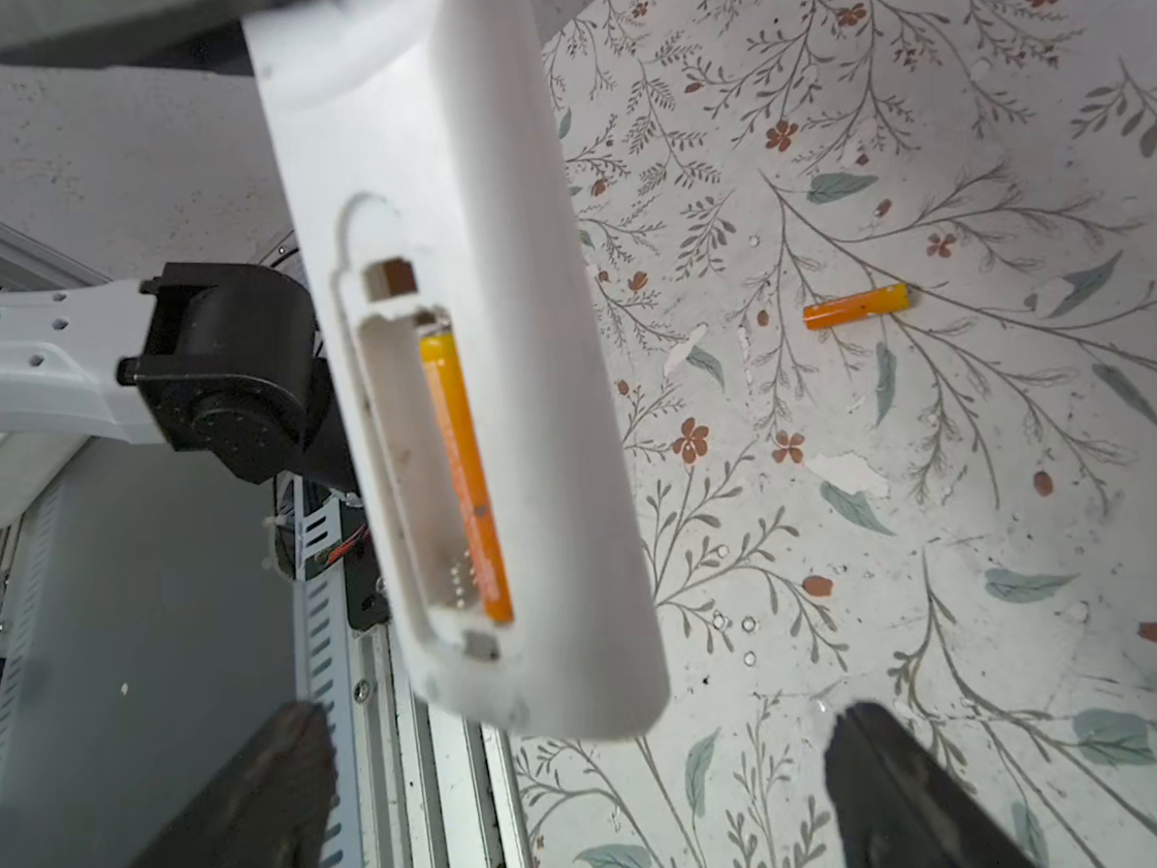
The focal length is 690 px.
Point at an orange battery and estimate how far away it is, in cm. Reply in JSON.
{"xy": [437, 345], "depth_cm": 10.2}
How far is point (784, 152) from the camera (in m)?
0.364
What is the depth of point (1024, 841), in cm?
20.5
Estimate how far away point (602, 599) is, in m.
0.100
